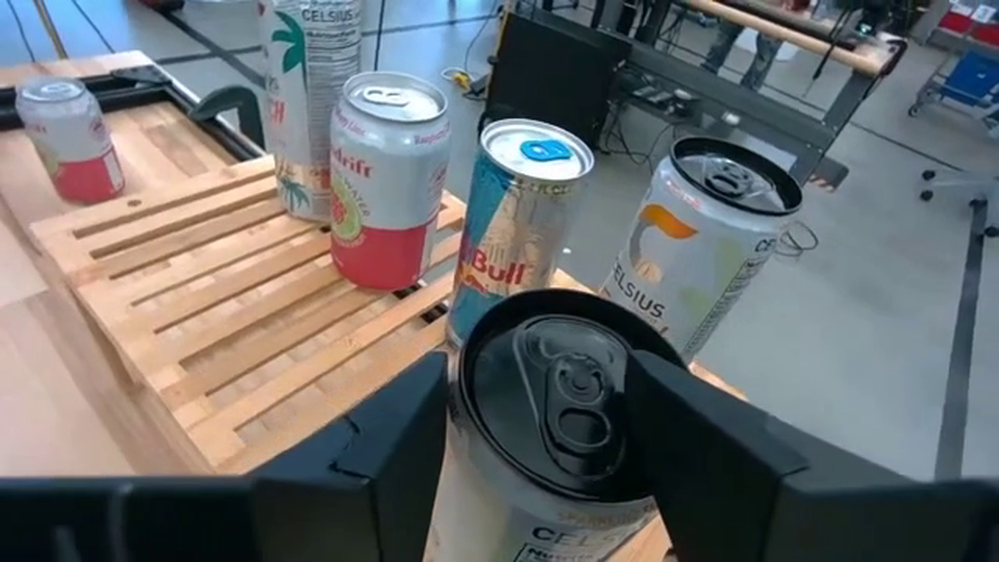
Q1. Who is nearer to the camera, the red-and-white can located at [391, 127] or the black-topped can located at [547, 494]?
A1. black-topped can

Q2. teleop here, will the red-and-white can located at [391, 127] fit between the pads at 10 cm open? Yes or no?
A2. yes

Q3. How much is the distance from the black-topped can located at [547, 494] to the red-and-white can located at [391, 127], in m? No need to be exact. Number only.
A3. 0.21

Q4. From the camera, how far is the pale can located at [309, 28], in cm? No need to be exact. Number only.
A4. 27

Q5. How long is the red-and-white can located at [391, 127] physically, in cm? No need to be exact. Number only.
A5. 13

